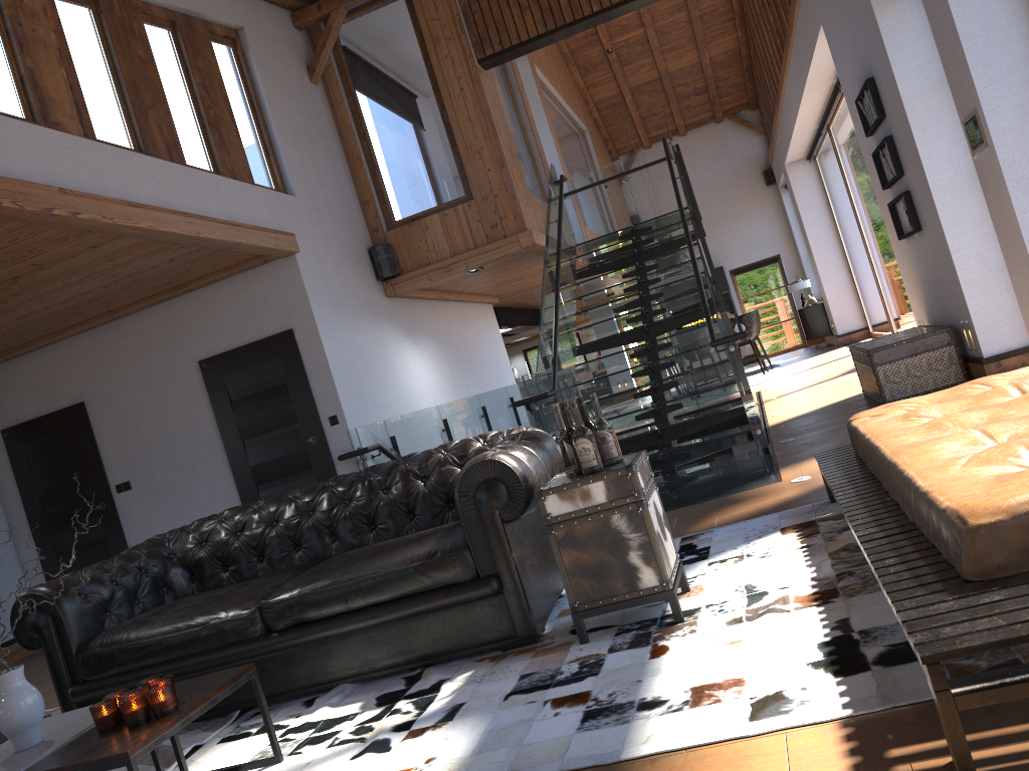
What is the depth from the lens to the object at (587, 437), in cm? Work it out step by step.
Edges: (571, 398), (593, 472)
Physical span parallel to the image plane ≈ 29.3 cm
Apparent span = √((593 − 571)² + (472 − 398)²) = 77 px
Focal length ≈ 890 px
Distance from the camera = focal length × physical span ÷ apparent span = 890 × 29.3 ÷ 77 = 338.7 cm
